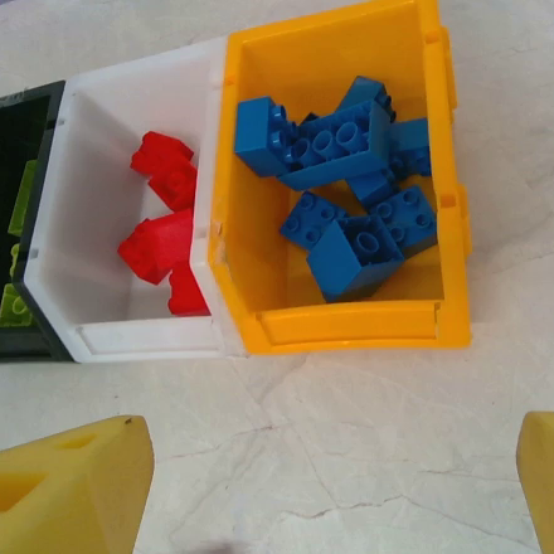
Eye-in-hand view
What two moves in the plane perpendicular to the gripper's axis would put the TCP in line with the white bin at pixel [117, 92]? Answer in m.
Move the gripper 0.139 metres to the left and 0.025 metres up.
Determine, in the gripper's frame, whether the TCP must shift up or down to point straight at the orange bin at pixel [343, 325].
Go down.
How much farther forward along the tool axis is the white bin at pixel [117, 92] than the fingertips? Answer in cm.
26.8 centimetres along the approach axis.
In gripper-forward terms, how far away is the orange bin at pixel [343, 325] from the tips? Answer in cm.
About 14.2 centimetres, forward only.
